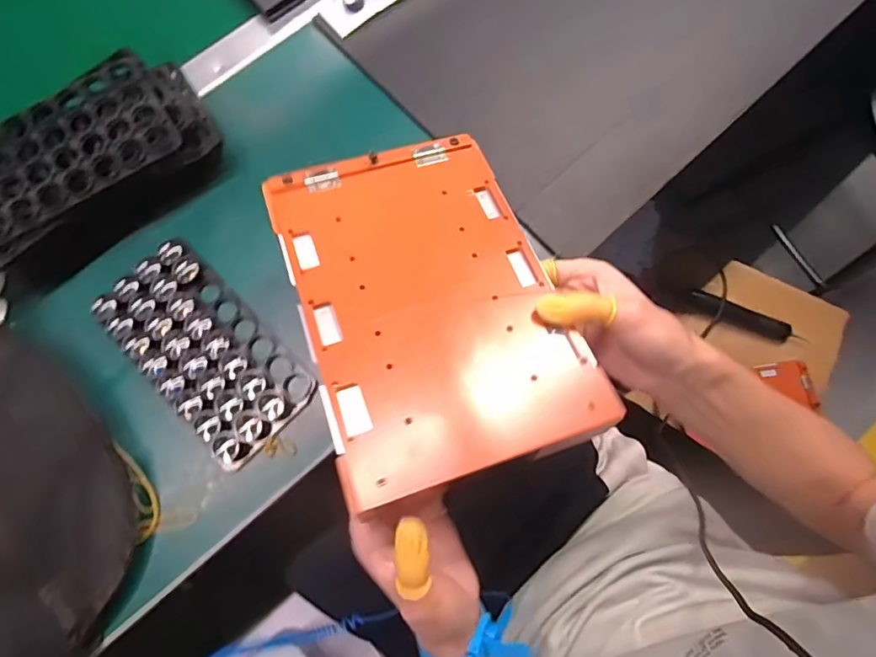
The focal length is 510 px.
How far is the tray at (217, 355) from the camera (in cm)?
43.3
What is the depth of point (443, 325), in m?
0.336
